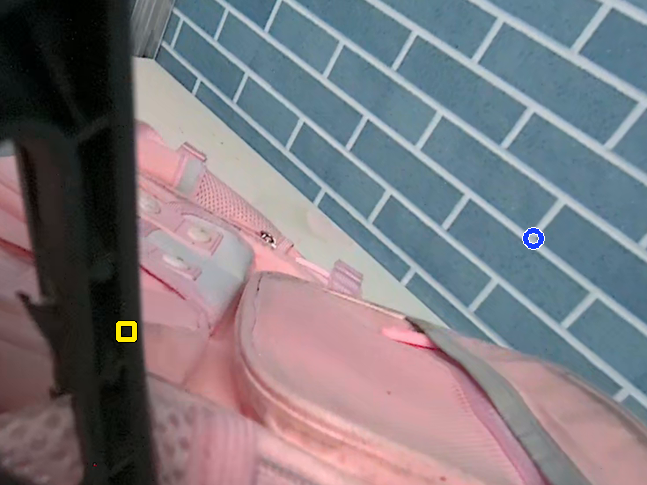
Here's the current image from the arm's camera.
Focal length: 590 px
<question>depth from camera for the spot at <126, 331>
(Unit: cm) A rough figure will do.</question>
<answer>7 cm.</answer>
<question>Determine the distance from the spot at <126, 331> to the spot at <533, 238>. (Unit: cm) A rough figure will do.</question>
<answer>53 cm.</answer>
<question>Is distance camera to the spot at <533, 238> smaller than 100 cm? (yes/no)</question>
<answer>Yes.</answer>
